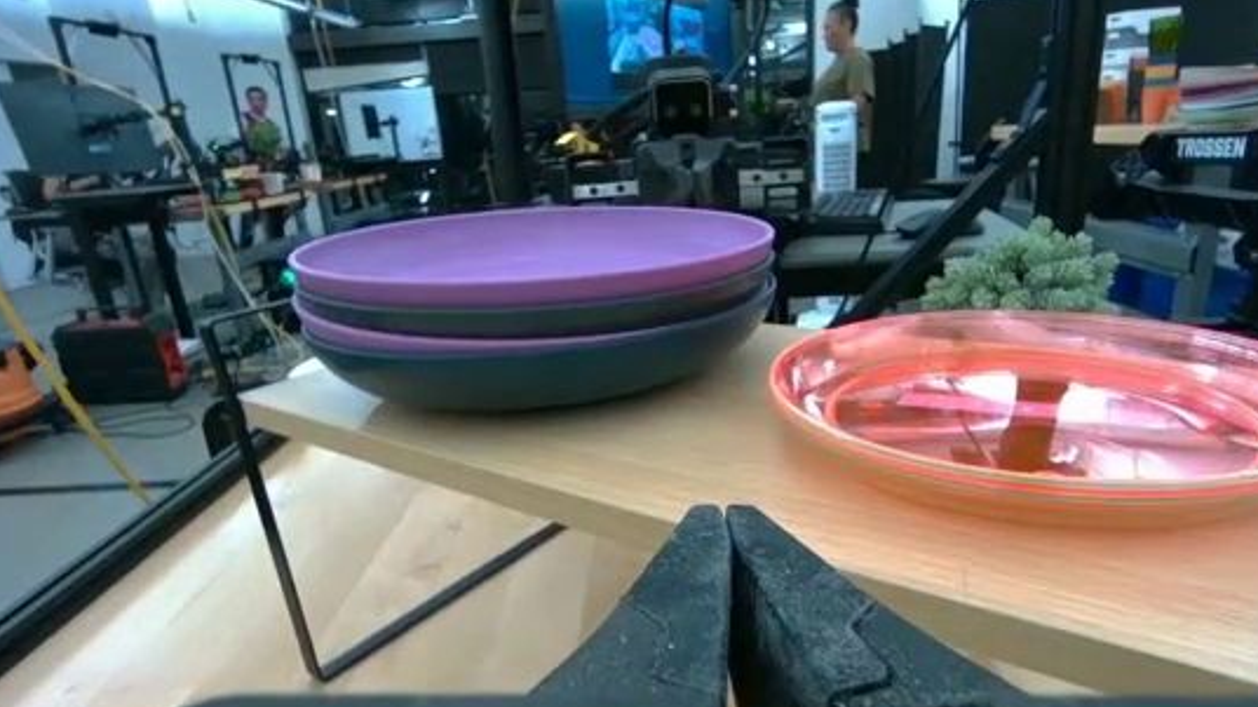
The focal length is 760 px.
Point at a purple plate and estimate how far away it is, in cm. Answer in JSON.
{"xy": [529, 257], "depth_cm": 38.1}
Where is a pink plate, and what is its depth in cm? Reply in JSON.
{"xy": [1024, 414], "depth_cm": 24.5}
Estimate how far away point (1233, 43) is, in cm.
289.6
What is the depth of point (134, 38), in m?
4.266
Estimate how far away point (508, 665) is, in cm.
38.1
